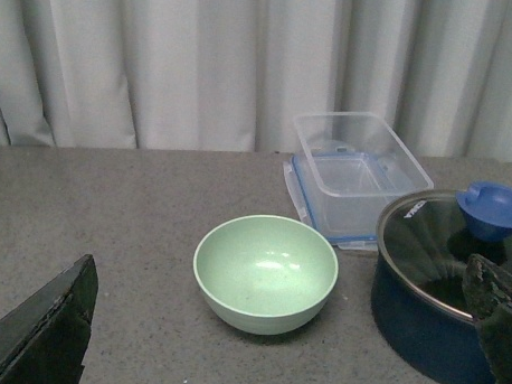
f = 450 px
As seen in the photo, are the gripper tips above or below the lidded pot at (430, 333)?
above

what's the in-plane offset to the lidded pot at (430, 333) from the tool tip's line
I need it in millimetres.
right 144 millimeters, then down 216 millimeters

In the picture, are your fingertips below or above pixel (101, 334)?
above

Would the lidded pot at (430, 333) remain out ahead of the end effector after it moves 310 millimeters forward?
nope

